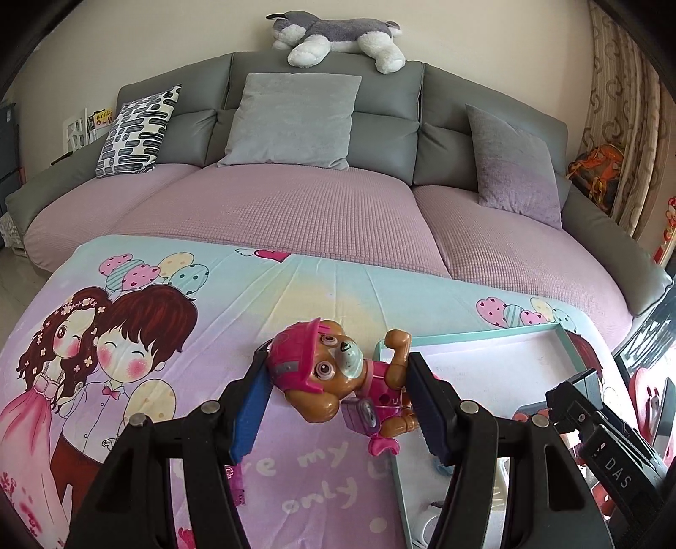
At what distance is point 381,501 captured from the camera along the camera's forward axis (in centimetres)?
15.3

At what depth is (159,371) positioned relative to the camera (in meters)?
0.208

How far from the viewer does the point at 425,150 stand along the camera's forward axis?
787mm

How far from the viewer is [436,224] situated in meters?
0.600

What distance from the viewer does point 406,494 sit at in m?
0.155

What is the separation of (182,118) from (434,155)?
3.263ft

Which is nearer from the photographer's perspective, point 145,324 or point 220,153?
point 145,324

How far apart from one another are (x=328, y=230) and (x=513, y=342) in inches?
13.42

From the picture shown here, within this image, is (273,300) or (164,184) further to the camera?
(164,184)

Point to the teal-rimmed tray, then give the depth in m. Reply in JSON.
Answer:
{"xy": [485, 333], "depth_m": 0.255}

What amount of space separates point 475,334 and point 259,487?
0.844ft

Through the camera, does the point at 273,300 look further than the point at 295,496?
Yes

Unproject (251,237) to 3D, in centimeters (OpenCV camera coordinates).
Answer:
(-14.6, -9.1, 41.9)

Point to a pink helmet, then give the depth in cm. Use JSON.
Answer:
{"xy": [291, 357], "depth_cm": 9.5}

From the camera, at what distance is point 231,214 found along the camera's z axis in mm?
462

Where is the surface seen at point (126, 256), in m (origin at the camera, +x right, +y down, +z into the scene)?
(-0.350, -0.058, 0.325)

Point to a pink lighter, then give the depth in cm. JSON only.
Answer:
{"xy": [237, 485], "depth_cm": 14.6}

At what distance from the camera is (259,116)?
2.083 feet

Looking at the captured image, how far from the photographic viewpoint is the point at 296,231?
435 mm

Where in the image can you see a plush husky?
[338, 36]

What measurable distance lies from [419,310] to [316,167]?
55.6 cm
